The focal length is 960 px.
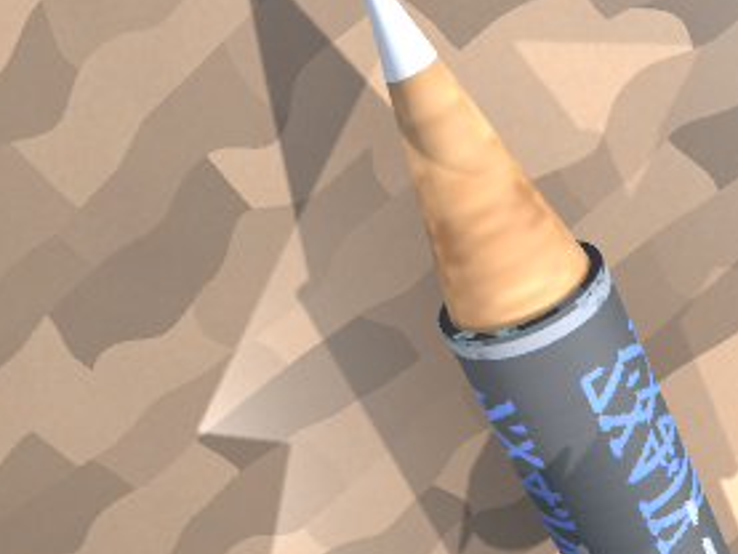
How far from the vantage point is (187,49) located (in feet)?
0.34

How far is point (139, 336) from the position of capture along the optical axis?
11.5 cm

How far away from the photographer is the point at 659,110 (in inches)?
4.38

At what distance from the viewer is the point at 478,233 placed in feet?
0.32

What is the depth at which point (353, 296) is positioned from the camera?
4.55 inches

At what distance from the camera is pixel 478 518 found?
0.425 feet

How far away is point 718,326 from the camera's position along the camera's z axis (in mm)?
122

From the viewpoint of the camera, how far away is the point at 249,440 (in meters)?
0.12
